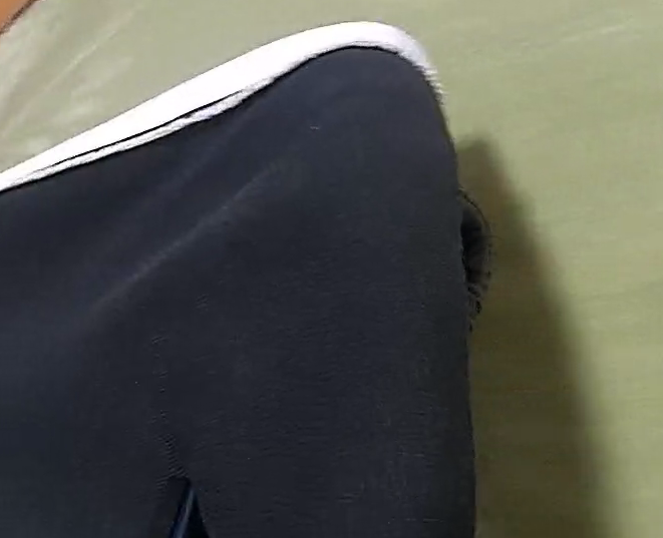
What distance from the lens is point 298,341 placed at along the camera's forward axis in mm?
118

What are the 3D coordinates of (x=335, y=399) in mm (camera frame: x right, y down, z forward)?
(1, 22, 105)

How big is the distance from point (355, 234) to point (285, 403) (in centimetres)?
3.7

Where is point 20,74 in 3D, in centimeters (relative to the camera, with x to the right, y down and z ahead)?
(-47.0, -31.3, 84.1)

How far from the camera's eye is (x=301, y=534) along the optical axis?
0.301ft

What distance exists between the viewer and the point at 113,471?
0.443ft

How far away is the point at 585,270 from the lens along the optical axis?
17.5 cm

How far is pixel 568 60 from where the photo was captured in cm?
22.4

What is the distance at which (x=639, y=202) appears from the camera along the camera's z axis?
0.577 ft

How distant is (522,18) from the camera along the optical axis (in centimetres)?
25.3

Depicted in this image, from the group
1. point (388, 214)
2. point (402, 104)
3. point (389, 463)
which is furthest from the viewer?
point (402, 104)

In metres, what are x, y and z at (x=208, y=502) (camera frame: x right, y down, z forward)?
(-0.022, 0.043, 0.107)

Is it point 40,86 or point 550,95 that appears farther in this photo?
point 40,86

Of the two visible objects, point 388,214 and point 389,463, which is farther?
point 388,214

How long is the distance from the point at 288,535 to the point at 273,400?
0.089 ft

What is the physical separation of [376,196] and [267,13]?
0.32 metres

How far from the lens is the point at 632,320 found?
0.16 meters

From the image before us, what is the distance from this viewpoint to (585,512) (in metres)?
0.14

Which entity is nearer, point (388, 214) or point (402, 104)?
point (388, 214)

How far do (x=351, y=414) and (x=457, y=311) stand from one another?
28 millimetres

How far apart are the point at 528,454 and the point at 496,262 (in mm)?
64

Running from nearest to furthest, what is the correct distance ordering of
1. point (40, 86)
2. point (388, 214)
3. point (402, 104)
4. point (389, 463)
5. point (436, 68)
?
point (389, 463), point (388, 214), point (402, 104), point (436, 68), point (40, 86)

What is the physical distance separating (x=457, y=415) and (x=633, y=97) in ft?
0.52
